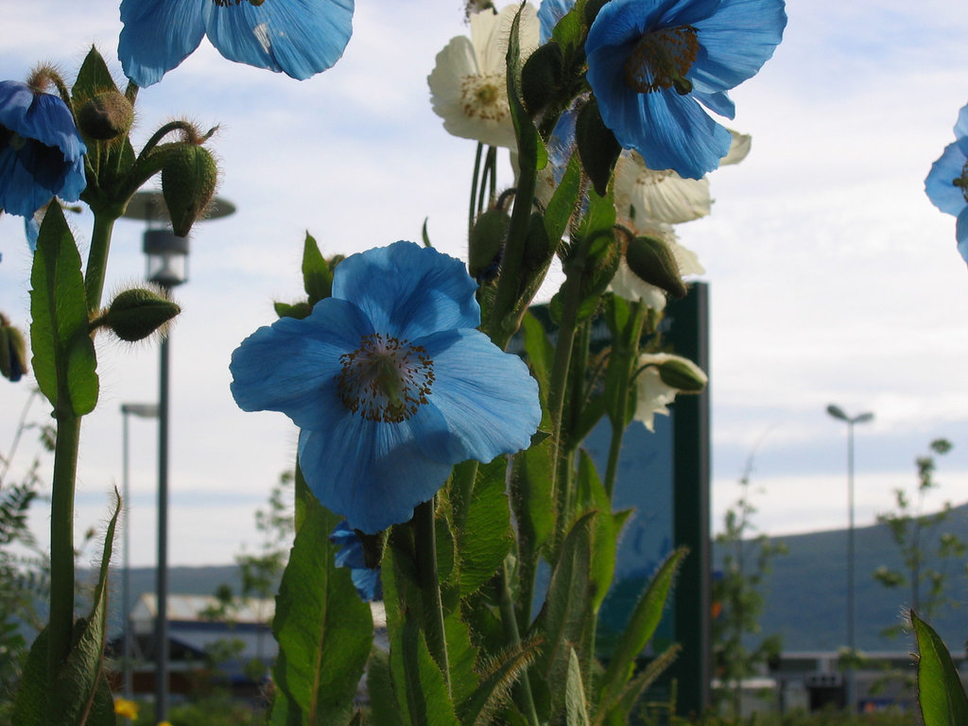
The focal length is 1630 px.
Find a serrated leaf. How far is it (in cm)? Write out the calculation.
Pixel: (61, 321)
Edges: (49, 205), (73, 414)
Size in pixels = √((73 − 49)² + (414 − 205)²) = 210 px
Actual size ≈ 7.0 cm
Distance = focal length × actual size / size in pixels = 1630 × 7.0 / 210 = 54.3 cm
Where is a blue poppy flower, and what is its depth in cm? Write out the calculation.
Pixel: (390, 385)
Edges: (233, 388), (532, 378)
Size in pixels = √((532 − 233)² + (388 − 378)²) = 299 px
Actual size ≈ 8.8 cm
Distance = focal length × actual size / size in pixels = 1630 × 8.8 / 299 = 48.0 cm
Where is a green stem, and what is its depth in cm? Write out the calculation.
Pixel: (63, 543)
Edges: (51, 682), (67, 413)
Size in pixels = √((67 − 51)² + (682 − 413)²) = 269 px
Actual size ≈ 8.8 cm
Distance = focal length × actual size / size in pixels = 1630 × 8.8 / 269 = 53.3 cm
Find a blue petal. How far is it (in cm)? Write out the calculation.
Pixel: (369, 472)
Edges: (299, 454), (442, 485)
Size in pixels = √((442 − 299)² + (485 − 454)²) = 146 px
Actual size ≈ 4.3 cm
Distance = focal length × actual size / size in pixels = 1630 × 4.3 / 146 = 48.0 cm
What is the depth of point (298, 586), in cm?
56.3
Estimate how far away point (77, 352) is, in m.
0.55
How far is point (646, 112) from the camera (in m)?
0.51
